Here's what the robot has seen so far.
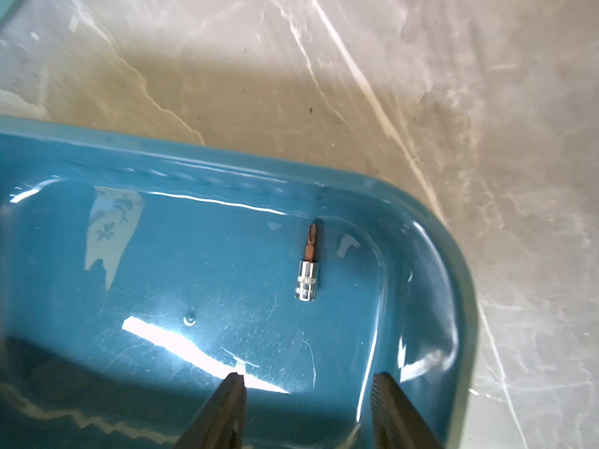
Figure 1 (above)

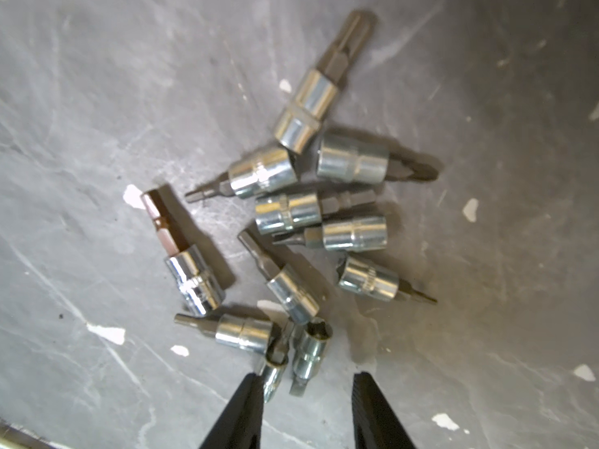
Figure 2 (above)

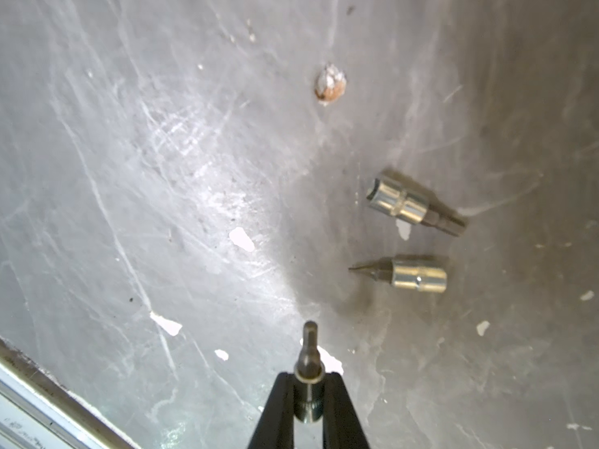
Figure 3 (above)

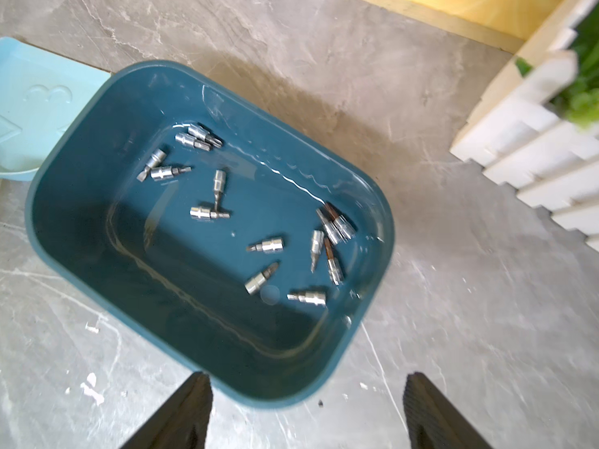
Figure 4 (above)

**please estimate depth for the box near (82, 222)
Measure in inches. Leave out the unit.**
9.5

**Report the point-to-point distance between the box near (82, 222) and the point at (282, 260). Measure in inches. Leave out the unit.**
7.0

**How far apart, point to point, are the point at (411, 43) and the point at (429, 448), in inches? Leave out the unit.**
13.0

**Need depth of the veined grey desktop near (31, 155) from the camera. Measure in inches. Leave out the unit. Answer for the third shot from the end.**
3.3

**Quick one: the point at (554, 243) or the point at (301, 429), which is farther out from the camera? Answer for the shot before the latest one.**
point at (301, 429)

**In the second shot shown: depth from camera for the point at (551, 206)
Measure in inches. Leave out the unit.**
3.3

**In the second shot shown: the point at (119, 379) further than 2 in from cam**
yes

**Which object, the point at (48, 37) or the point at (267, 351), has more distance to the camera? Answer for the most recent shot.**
point at (48, 37)

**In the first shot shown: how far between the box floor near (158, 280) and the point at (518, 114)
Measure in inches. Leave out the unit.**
8.7

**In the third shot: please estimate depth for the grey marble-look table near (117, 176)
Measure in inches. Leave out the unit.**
4.0

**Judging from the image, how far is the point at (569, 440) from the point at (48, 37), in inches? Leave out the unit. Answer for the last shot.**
24.0

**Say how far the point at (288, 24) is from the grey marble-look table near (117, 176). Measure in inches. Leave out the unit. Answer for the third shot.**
3.0

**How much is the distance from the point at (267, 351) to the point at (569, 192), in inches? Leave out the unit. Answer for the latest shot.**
10.8

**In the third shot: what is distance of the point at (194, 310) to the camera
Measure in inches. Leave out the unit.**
4.7

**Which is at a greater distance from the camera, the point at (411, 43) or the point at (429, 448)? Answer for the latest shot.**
point at (411, 43)

